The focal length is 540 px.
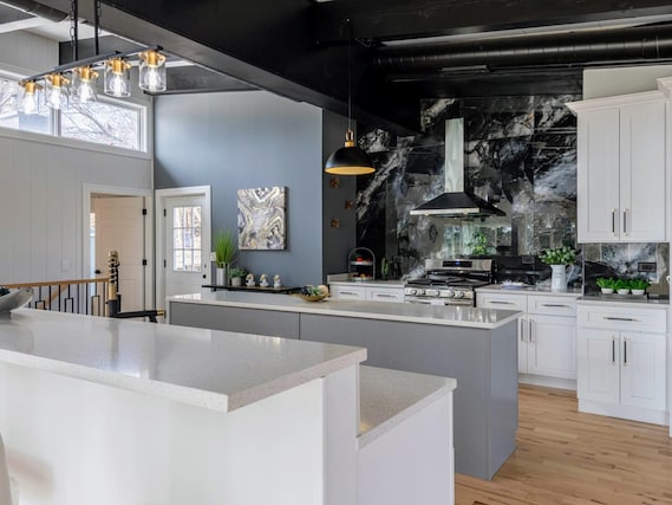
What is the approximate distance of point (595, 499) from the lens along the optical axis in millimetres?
2814

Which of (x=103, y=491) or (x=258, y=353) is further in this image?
(x=103, y=491)

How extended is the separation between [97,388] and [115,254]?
83.2 inches

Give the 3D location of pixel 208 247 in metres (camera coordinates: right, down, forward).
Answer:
(-1.66, -0.06, 7.04)

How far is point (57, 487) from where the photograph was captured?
70.7 inches

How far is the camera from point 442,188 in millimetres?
6229

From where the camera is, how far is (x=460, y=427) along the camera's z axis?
3129mm

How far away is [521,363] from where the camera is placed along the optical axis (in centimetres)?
508

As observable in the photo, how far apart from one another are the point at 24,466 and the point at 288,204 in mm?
4721

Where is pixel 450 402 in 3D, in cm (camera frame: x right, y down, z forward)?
(40, 52, 188)

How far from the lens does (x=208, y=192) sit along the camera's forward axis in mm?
7021

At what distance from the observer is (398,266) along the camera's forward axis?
259 inches

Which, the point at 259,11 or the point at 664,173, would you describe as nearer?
the point at 259,11

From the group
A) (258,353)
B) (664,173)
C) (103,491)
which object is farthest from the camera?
(664,173)

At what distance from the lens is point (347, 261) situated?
6636 mm

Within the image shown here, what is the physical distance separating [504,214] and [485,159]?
25.4 inches

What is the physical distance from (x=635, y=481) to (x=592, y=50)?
3021 mm

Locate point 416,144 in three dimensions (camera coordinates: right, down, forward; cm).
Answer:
(95, -127, 637)

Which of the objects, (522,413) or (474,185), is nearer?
(522,413)

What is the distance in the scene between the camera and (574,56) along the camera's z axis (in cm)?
416

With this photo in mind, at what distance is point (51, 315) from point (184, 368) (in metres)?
1.22

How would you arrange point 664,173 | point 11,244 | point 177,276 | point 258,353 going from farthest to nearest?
point 177,276, point 11,244, point 664,173, point 258,353

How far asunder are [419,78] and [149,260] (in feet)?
14.9
